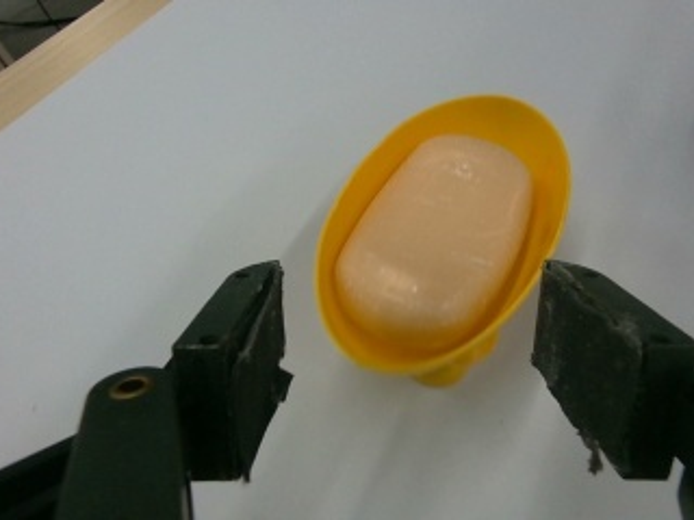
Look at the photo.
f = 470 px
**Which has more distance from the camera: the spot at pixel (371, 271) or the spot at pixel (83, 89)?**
It's the spot at pixel (83, 89).

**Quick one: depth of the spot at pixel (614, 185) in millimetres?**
Approximately 241 mm.

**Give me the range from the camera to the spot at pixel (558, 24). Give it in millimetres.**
320 mm from the camera.

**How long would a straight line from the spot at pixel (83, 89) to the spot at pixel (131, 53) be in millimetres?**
Straight line: 44 mm.

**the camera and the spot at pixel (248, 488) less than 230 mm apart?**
yep

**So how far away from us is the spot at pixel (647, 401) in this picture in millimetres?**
Maybe 67 mm.

